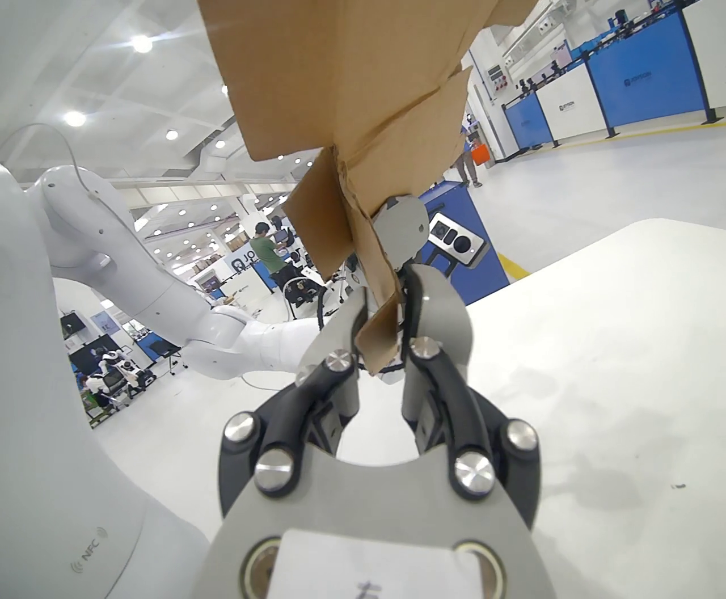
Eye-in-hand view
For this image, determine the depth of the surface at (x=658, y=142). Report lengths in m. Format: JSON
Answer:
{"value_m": 2.597}
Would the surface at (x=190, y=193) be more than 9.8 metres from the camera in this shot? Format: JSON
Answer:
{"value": false}
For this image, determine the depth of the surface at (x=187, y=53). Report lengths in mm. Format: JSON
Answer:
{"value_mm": 3608}
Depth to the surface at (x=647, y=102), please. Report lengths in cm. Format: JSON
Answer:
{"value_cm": 285.7}
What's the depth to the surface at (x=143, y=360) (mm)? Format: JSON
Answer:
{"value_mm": 4455}
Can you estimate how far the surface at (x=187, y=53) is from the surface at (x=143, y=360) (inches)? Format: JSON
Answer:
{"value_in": 194.1}
